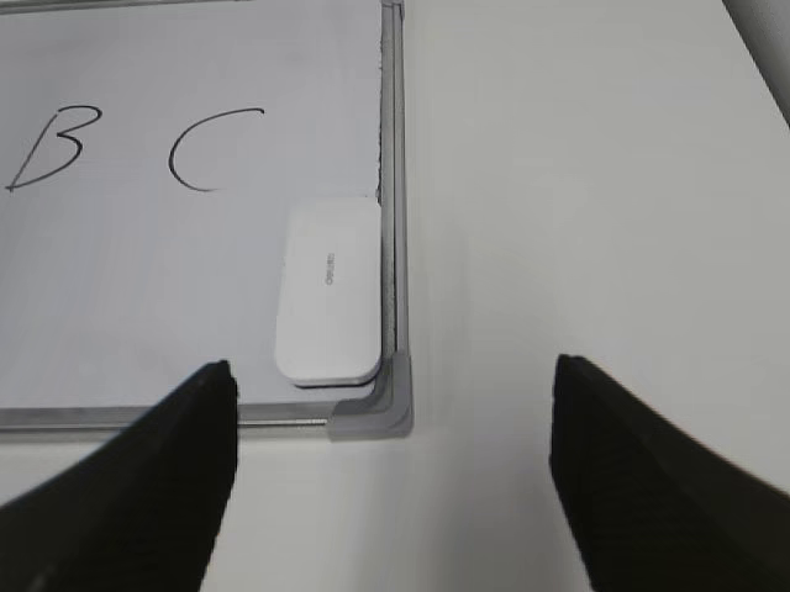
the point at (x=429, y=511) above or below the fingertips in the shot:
Below.
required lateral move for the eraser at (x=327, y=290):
Left.
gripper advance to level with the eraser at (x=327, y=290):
23 centimetres.
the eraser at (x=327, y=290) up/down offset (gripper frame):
9 centimetres down.
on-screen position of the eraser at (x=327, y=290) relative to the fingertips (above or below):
Above.
